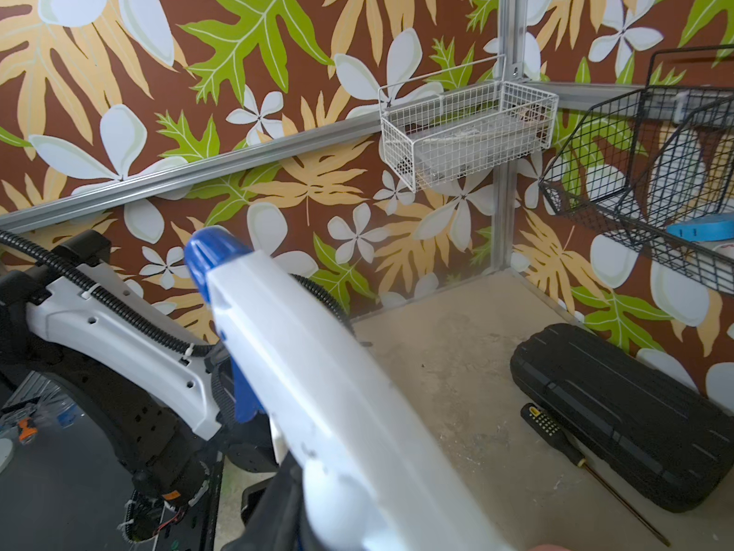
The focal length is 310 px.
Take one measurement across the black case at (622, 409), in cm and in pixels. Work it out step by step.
True size ~ 14.4 cm
Opposite edges: (592, 450), (652, 369)
Size in the image = sqrt((652 - 592)**2 + (450 - 369)**2) = 101 px
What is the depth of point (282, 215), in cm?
66.1
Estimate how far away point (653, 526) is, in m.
0.370
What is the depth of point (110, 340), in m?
0.259
